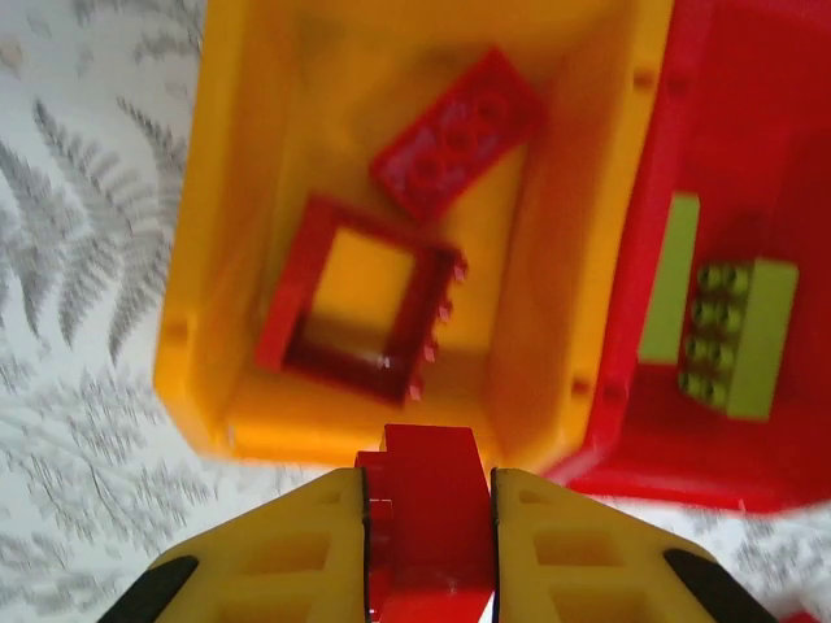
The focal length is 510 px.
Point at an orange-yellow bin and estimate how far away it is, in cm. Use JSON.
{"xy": [309, 83], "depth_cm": 19.5}
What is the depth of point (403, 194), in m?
0.188
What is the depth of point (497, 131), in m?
0.189
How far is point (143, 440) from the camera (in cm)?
20.9
